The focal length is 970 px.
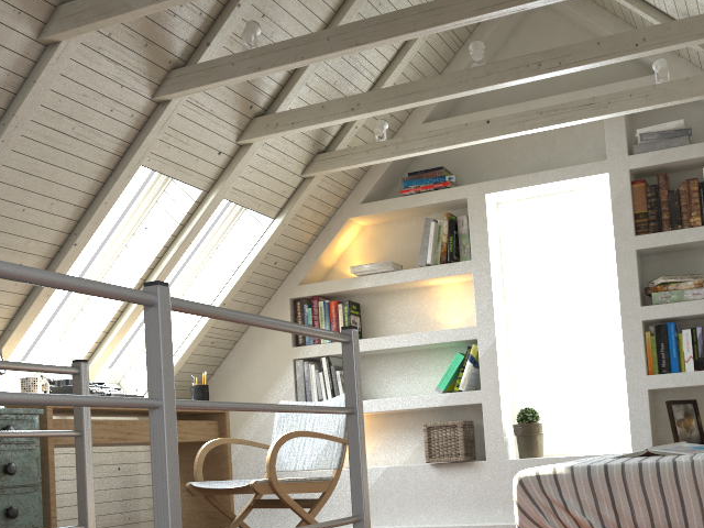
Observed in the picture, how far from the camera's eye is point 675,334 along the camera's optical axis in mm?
4461

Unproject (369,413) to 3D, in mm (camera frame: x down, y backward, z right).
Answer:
(783, -5037, 90)

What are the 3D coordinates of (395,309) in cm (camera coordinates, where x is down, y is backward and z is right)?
(25, -523, 23)

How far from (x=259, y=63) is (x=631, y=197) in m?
2.03

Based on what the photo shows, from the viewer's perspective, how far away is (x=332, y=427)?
4000mm

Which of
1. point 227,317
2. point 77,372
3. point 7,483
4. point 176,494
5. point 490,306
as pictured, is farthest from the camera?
point 490,306

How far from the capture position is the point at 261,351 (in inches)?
209

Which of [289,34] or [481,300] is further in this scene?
[481,300]

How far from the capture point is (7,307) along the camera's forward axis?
3.80 m

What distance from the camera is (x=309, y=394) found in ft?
16.9

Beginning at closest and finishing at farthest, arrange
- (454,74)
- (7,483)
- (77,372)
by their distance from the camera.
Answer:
(77,372) < (7,483) < (454,74)

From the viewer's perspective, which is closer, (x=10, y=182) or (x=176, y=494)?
(x=176, y=494)

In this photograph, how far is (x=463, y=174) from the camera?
204 inches

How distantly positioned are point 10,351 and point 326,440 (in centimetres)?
134

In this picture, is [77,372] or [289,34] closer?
[77,372]

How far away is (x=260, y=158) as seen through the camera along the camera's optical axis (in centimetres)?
441

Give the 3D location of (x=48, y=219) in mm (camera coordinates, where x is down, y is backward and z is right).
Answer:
(-163, -3662, -1136)

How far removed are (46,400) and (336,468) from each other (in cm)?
266

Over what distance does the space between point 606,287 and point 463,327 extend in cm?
74

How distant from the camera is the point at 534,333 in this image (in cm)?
502

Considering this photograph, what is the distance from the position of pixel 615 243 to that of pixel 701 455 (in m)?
1.99

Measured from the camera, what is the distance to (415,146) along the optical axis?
4.52 metres

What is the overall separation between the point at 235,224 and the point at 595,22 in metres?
1.99
